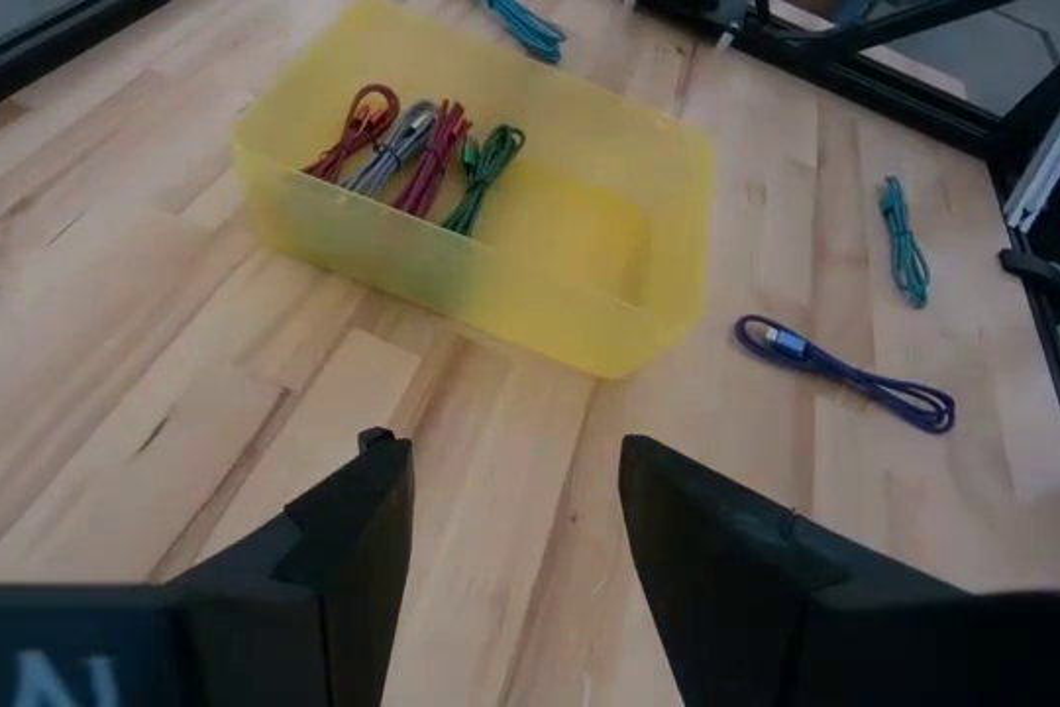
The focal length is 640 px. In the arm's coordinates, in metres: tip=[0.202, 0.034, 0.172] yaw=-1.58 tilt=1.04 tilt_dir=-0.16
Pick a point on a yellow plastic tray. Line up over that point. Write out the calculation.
Yellow plastic tray: at (597, 313)
Spot straight below the gripper: (383, 695)
Gap right in the image ~ 0.089 m
Gap up in the image ~ 0.172 m
Image right, in the arm's axes = (cos(yaw), sin(yaw)) = (cos(-1.58), sin(-1.58)) = (-0.009, -1.000)
Image up, in the arm's axes = (-sin(yaw), cos(yaw)) = (1.000, -0.009)
Move = gap right * image right + gap up * image up = 0.089 * (-0.009, -1.000) + 0.172 * (1.000, -0.009) = (0.171, -0.091) m
Target = tip + move = (0.202, 0.034) + (0.171, -0.091) = (0.373, -0.057) m
Length of the move = sqrt(0.171**2 + (-0.091)**2) = 0.194 m
Lined up to begin with (within 0.02 m)? 0.194 >= 0.02, so no
